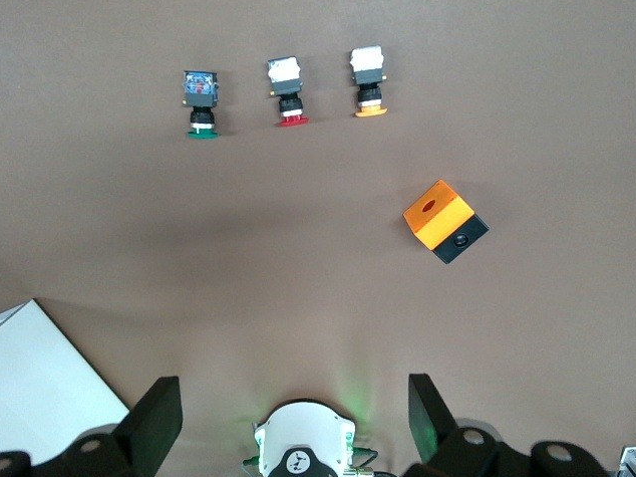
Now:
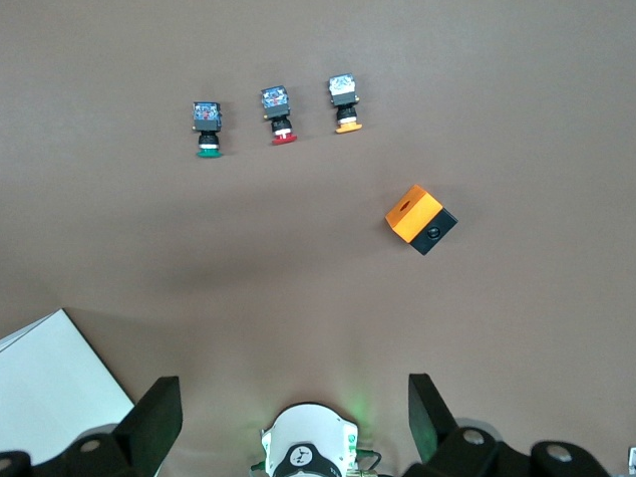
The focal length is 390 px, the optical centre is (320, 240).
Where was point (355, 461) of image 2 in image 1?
[351, 458]
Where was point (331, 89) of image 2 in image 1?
[353, 64]
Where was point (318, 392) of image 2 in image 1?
[315, 388]
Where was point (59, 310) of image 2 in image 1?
[31, 301]
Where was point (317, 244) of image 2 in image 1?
[324, 240]
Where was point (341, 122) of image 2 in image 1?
[363, 104]
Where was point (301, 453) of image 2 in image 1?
[298, 459]
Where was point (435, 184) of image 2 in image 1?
[464, 180]
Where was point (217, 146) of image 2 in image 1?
[212, 125]
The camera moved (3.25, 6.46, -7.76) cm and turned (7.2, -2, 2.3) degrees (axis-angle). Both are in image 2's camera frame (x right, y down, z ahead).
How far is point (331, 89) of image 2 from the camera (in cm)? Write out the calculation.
In image 1: (353, 64)
Lens distortion: small
Corrected for the turn = (353, 64) rotated by (-7.2, 2, -2.3) degrees = (359, 118)
Disparity in y = 118 - 89 = 29 px
Pixels from centre = 118 - 240 = -122 px
Depth = (focal length * move down - pixels from centre * move ahead) / disparity = (390 * 6.46 - (-122) * (-7.76)) / 29 = (2519.4 - 946.72) / 29 = 1572.68 / 29 = 54.2 cm
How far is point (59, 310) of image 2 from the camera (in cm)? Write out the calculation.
In image 1: (31, 301)
Lens distortion: small
Corrected for the turn = (31, 301) rotated by (-7.2, 2, -2.3) degrees = (47, 362)
Disparity in y = 362 - 310 = 52 px
Pixels from centre = 362 - 240 = 122 px
Depth = (focal length * move down - pixels from centre * move ahead) / disparity = (390 * 6.46 - 122 * (-7.76)) / 52 = (2519.4 - (-946.72)) / 52 = 3466.12 / 52 = 66.7 cm
